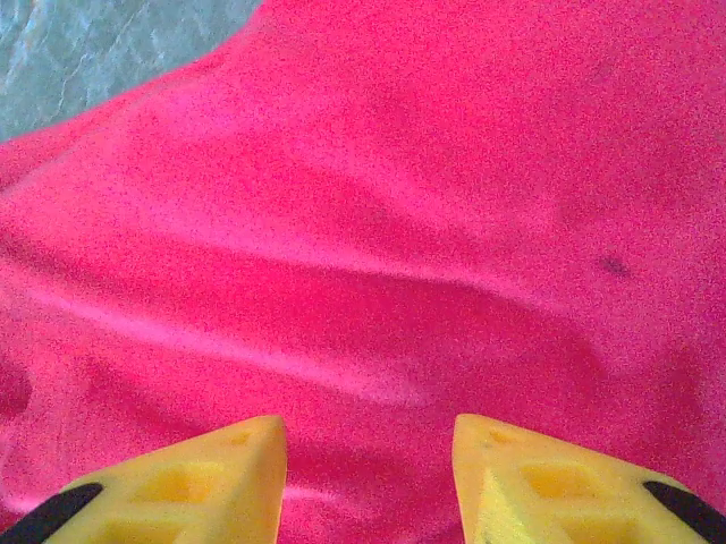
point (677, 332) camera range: 4.2 inches.
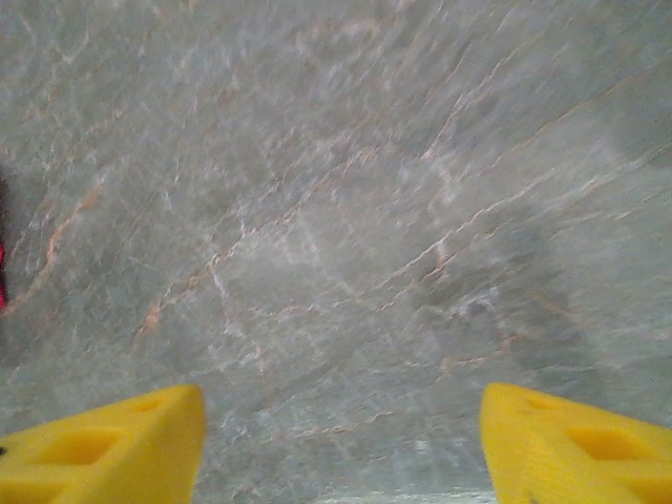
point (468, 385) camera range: 7.7 inches.
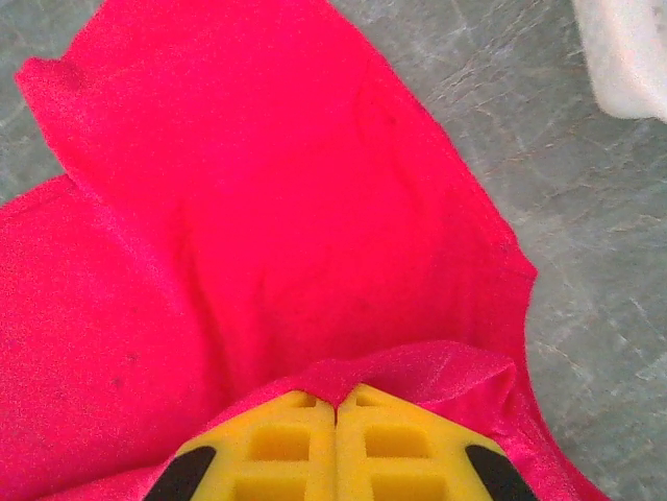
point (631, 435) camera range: 8.2 inches.
